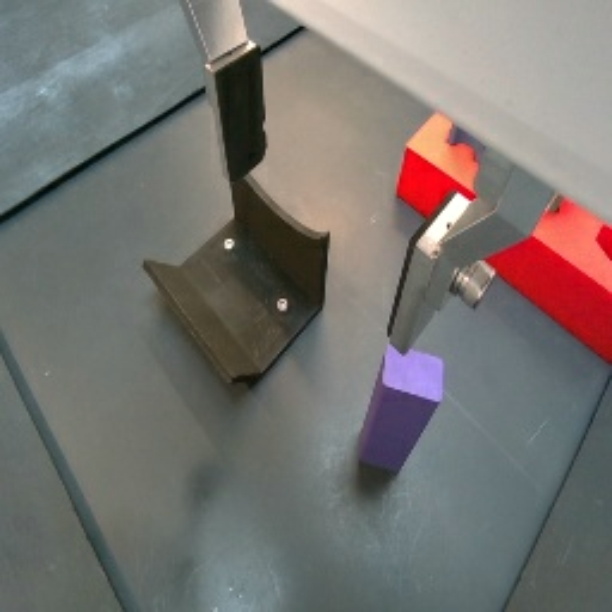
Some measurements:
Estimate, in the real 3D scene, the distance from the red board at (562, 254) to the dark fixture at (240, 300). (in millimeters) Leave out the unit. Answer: 278
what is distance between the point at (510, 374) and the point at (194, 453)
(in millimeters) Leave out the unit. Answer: 267
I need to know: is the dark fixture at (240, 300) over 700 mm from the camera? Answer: nope
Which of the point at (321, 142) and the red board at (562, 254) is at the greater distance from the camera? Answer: point at (321, 142)
